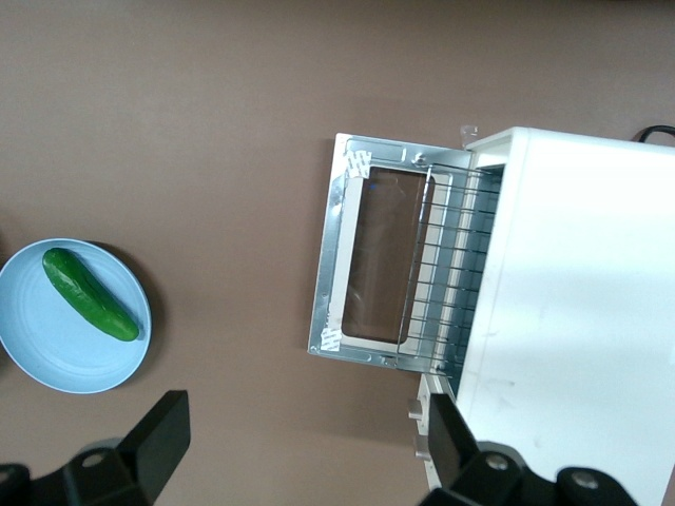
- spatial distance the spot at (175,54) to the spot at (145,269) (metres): 0.289
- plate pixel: (32,359)
